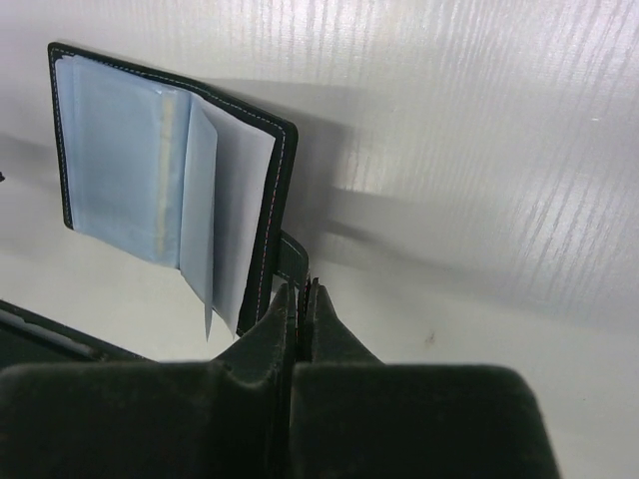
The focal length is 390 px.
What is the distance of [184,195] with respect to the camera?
7.47 inches

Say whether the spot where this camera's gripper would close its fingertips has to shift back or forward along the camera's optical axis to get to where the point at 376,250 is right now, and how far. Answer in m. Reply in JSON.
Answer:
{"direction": "forward", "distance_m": 0.031}

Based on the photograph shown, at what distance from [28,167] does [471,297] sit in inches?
10.40

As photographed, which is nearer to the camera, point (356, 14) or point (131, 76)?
point (356, 14)

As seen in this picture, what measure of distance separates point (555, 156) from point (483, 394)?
0.452 feet

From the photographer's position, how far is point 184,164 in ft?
0.61

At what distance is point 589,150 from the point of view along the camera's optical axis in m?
0.14

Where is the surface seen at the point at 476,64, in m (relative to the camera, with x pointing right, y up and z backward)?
(0.055, 0.064, -0.139)

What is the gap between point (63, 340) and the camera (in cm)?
30.2

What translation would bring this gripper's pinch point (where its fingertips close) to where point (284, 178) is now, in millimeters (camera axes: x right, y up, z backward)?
(-8, 42, 8)

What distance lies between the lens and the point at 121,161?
0.20 meters

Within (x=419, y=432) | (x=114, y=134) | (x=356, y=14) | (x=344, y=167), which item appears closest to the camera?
(x=419, y=432)

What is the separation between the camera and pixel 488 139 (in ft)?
0.48

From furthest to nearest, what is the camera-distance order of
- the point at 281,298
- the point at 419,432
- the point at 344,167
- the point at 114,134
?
the point at 114,134 → the point at 344,167 → the point at 281,298 → the point at 419,432

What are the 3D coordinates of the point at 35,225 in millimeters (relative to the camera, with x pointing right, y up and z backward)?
(-189, 11, -256)

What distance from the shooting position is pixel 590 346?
0.16 metres

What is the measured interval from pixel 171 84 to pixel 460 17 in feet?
0.41

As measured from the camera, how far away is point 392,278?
18.2 cm

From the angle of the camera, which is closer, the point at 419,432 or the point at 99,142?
the point at 419,432

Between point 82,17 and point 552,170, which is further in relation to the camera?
point 82,17

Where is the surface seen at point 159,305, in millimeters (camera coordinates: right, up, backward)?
(-102, -40, -244)

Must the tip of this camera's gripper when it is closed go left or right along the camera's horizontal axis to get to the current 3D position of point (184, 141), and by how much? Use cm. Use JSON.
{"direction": "left", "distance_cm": 5.8}

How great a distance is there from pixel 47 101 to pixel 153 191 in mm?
85

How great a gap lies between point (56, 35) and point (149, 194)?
92 millimetres

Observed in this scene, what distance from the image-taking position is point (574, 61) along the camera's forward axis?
0.13m

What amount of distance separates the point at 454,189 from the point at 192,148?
0.378ft

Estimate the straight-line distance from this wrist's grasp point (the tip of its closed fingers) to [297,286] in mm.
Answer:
8
